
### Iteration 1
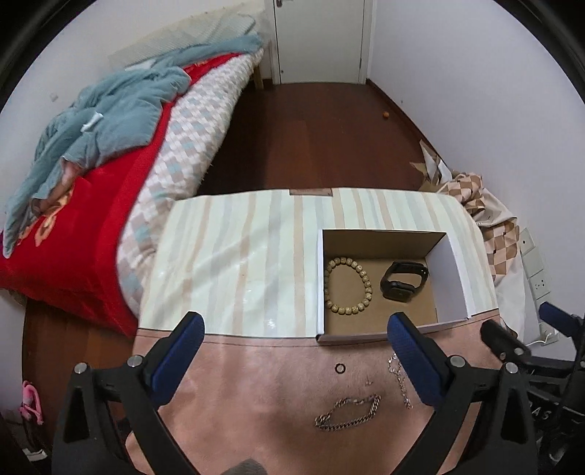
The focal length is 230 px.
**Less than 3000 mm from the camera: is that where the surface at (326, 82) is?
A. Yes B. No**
A

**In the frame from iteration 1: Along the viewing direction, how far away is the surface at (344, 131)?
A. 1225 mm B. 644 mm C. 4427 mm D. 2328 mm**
A


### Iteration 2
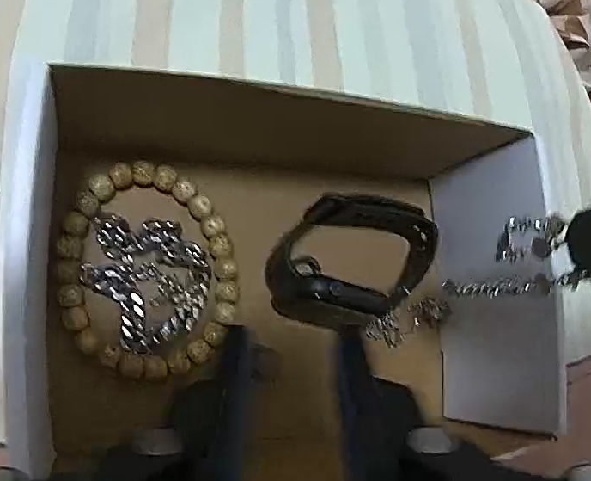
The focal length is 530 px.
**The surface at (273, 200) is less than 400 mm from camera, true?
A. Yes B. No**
A

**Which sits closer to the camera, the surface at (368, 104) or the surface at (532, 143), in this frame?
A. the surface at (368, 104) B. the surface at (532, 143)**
A

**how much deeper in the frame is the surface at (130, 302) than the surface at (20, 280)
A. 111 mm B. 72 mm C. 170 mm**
B

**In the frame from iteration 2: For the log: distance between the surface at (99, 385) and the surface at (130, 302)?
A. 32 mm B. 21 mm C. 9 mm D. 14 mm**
A

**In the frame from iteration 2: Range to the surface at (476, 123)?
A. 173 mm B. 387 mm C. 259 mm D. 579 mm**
A

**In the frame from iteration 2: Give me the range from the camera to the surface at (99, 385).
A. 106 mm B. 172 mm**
B

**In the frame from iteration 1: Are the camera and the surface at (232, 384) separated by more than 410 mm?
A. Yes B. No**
B

